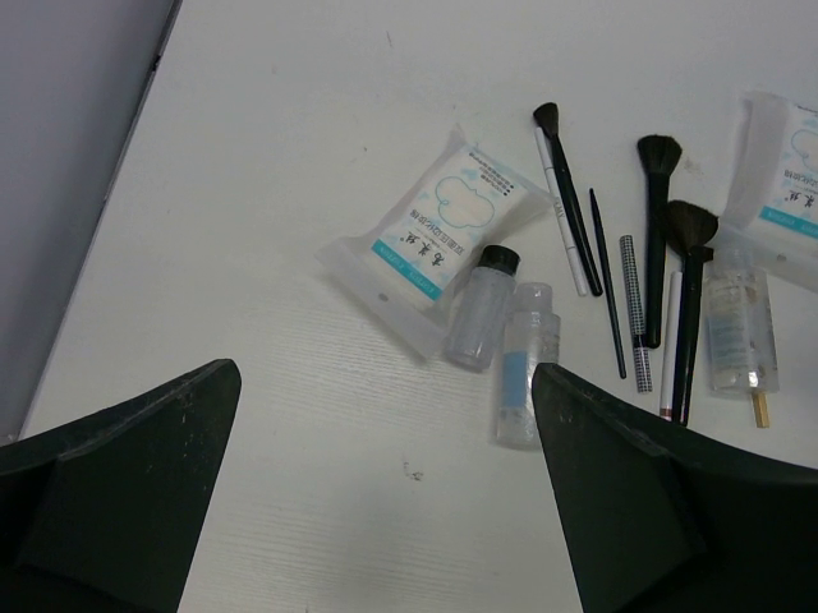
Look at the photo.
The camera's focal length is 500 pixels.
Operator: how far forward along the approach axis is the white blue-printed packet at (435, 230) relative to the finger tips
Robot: About 196 millimetres.
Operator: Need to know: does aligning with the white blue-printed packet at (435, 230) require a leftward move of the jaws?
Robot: No.
